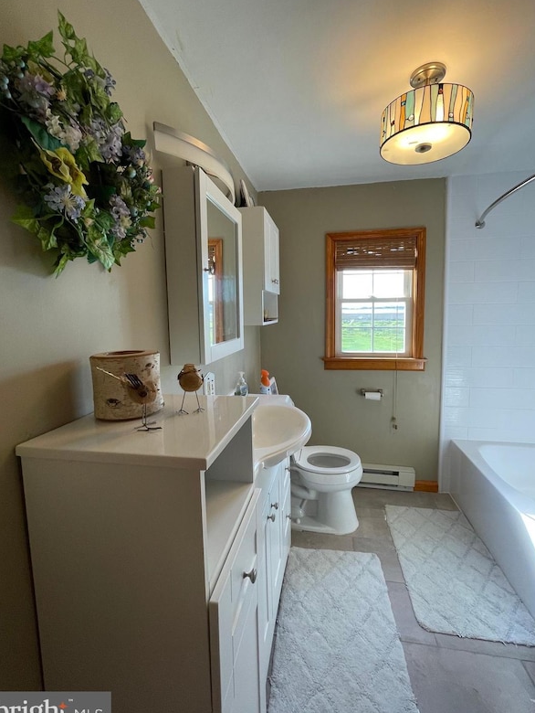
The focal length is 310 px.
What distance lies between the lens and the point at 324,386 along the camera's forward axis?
8.23ft

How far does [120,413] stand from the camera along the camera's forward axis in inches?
26.9

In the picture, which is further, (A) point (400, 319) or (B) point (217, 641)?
(A) point (400, 319)

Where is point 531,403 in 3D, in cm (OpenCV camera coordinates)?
(194, 33, 222)

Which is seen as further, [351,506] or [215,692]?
[351,506]

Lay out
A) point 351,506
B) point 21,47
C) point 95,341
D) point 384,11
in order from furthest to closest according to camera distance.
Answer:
point 351,506 > point 384,11 > point 95,341 > point 21,47

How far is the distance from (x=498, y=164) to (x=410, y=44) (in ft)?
4.60

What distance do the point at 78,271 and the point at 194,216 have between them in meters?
0.44

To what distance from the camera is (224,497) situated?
825 mm

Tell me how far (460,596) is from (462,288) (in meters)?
1.88

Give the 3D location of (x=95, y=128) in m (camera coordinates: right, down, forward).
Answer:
(-0.35, -0.46, 0.61)

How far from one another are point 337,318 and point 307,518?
4.81ft

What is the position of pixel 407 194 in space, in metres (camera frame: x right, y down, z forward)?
(1.04, -1.21, 2.20)

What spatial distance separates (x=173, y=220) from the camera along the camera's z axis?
103cm

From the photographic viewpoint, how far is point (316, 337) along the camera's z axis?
2.48 m

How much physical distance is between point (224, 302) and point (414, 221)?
1.76m

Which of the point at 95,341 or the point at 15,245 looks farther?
the point at 95,341

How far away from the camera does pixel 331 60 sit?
113 centimetres

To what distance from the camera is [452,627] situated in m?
1.37

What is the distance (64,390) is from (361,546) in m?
1.86

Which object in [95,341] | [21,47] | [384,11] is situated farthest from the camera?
[384,11]

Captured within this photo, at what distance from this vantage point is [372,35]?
102cm

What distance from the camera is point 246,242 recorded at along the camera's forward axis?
5.71ft
